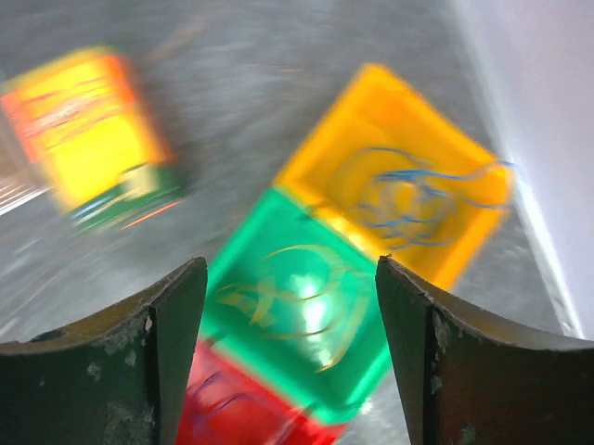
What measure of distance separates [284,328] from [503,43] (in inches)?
13.98

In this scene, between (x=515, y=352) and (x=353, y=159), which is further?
(x=353, y=159)

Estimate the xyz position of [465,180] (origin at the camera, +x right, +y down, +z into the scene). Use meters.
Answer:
(0.148, -0.037, 0.314)

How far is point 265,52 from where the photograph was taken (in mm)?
343

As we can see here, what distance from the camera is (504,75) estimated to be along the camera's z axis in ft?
1.228

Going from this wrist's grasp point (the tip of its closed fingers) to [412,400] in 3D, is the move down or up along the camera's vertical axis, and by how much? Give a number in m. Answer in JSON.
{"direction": "down", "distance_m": 0.035}

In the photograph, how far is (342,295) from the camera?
0.301 metres

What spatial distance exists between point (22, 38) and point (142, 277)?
243 millimetres

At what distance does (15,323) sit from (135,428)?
327mm

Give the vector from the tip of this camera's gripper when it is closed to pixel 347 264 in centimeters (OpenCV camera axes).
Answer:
(4.3, 1.4, 13.6)

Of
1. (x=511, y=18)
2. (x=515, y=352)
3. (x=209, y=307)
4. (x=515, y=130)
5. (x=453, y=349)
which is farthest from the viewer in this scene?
(x=515, y=130)

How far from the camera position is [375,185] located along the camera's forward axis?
34.8 centimetres

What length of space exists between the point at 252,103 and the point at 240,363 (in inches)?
9.05

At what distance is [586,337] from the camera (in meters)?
0.366

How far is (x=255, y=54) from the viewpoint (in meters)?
0.343

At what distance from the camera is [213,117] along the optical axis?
340 mm

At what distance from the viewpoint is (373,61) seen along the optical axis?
0.352 m

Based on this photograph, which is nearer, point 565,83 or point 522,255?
point 565,83

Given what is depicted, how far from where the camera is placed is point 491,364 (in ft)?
0.214

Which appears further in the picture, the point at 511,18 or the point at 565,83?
the point at 511,18

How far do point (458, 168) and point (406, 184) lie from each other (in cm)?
5.5

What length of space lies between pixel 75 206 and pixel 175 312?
0.201 metres

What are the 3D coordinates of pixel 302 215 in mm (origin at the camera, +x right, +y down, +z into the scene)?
(5, -6, 268)

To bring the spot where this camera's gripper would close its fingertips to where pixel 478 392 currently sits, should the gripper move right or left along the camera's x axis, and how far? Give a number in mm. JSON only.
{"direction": "right", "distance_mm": 38}

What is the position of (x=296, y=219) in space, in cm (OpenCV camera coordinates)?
(0.1, -0.3, 26.9)

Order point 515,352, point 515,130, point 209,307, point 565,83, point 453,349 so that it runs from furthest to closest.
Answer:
1. point 515,130
2. point 565,83
3. point 209,307
4. point 453,349
5. point 515,352

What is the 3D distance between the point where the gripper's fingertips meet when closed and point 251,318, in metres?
0.154
